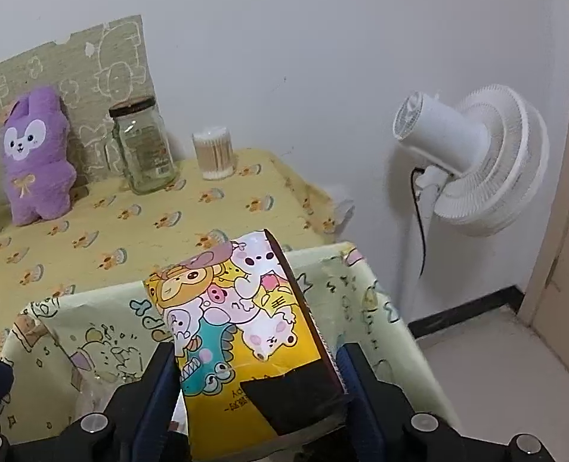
measured depth of the spot at pixel (500,208): 51.2 cm
Euclidean the spot at pixel (560,188)–the spot at pixel (516,272): 35.8 cm
the spot at pixel (398,418) depth from viewpoint: 7.7 cm
nearest pick (the spot at pixel (139,22), the spot at pixel (560,188)): the spot at pixel (139,22)
